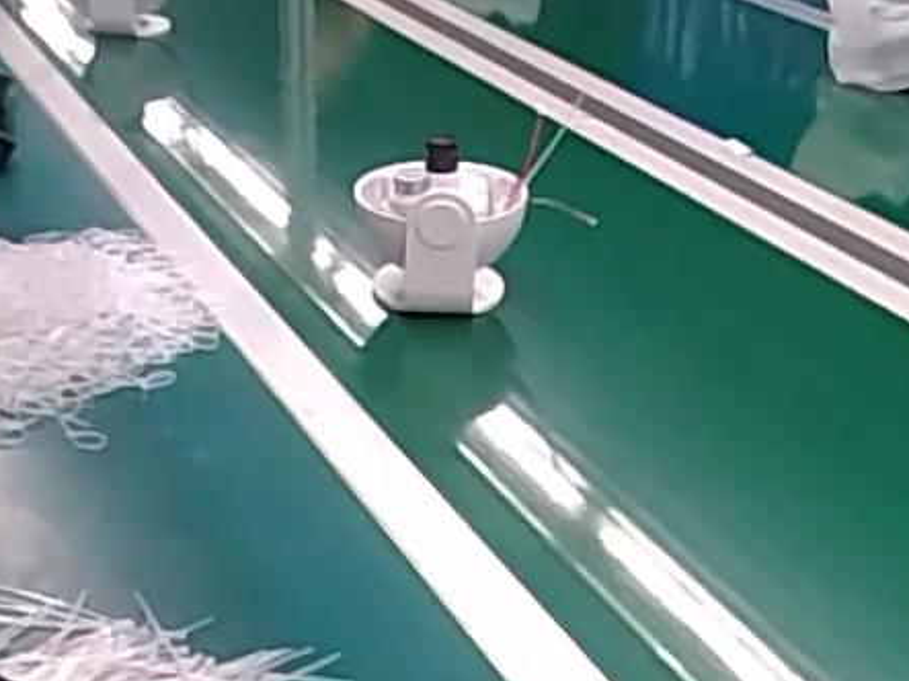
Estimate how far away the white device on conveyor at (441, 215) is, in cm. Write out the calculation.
Opposite edges: (441, 135), (441, 316)
Physical size ≈ 12.7 cm
Apparent size = 316 - 135 = 181 px
Focal length ≈ 1340 px
Depth = focal length × physical size / apparent size = 1340 × 12.7 / 181 = 94.0 cm
